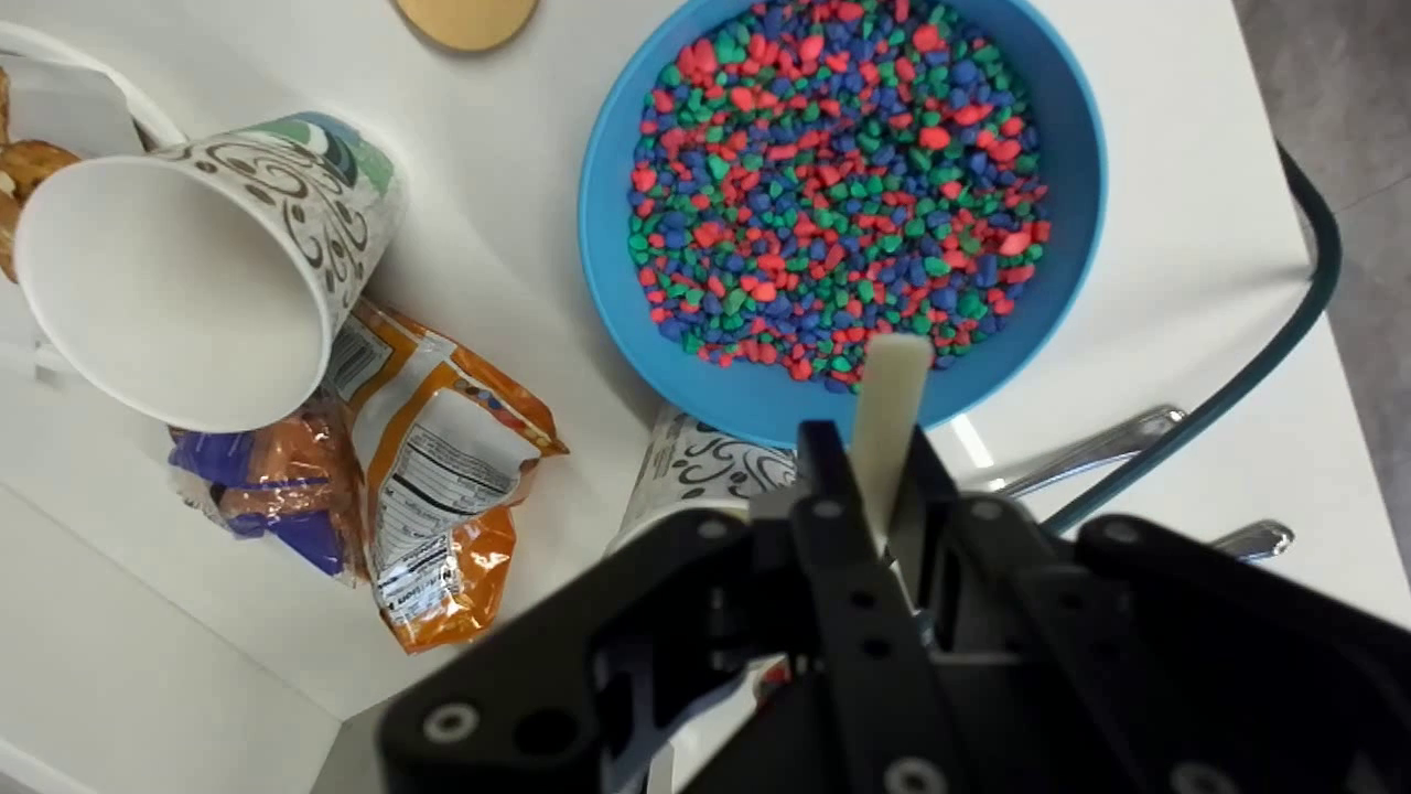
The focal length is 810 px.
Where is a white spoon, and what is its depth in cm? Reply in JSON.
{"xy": [890, 408], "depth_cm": 14.9}
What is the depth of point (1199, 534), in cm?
42.4
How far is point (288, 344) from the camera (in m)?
0.27
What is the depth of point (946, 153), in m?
0.28
